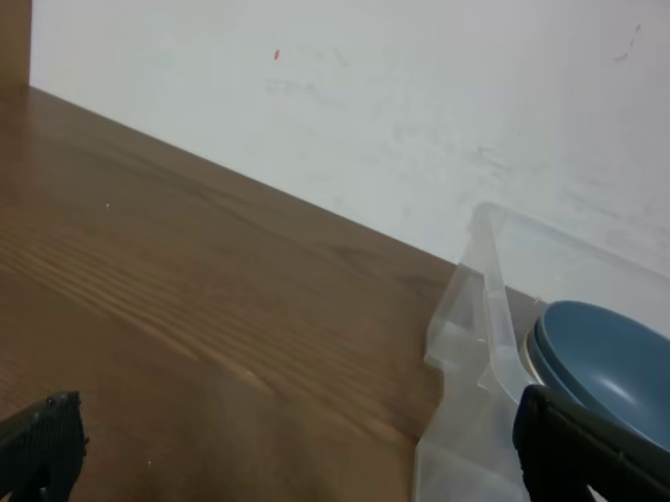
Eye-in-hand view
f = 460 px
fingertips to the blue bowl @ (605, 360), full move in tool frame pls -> The gripper should go 10.4 inches to the right, 6.9 inches down and 9.0 inches forward.
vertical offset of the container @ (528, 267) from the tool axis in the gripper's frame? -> It's 5.1 inches down in the gripper's frame.
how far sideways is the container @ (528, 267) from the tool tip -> Maybe 8.8 inches to the right.
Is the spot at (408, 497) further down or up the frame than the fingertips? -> The spot at (408, 497) is further down in the frame.
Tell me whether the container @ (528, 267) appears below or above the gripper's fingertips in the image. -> In the image, the container @ (528, 267) is above the gripper's fingertips.
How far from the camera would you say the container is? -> 16.8 inches, roughly.
